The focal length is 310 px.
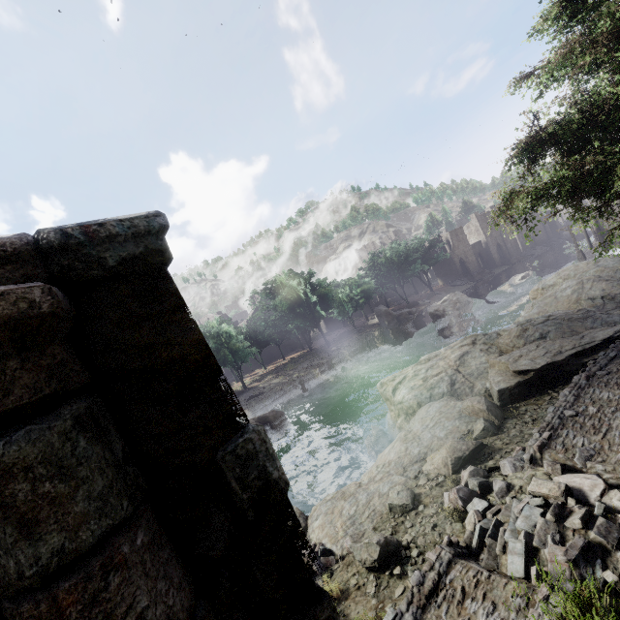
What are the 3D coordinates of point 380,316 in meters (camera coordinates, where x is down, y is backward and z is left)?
(0.96, -47.41, -10.74)

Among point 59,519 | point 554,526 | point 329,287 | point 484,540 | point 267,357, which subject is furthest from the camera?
point 267,357

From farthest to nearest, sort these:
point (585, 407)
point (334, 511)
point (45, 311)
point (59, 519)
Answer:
point (334, 511) > point (585, 407) > point (45, 311) > point (59, 519)

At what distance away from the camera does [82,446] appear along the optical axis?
4.67ft

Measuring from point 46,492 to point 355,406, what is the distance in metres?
24.5

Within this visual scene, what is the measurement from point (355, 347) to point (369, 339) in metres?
3.19

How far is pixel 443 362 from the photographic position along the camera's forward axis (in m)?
15.8

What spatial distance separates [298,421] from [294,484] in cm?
792

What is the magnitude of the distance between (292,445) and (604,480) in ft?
58.1

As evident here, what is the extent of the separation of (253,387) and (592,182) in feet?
111

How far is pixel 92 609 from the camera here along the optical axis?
1.29 metres

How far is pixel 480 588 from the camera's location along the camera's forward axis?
4.79 m

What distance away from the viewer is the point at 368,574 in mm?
6641

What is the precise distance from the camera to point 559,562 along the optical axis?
4.58 metres

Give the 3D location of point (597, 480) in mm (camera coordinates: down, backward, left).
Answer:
(3190, -5816, -5389)

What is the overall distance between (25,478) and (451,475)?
959 cm

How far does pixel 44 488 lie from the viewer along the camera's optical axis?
1.29 m

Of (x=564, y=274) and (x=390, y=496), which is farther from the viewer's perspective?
(x=564, y=274)

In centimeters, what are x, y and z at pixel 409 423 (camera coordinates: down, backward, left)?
(541, -1473, -472)

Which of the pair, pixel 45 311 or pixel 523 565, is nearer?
pixel 45 311

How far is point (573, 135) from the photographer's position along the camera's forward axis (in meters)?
11.0

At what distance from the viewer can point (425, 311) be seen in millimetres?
51250

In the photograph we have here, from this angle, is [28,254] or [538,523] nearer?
[28,254]
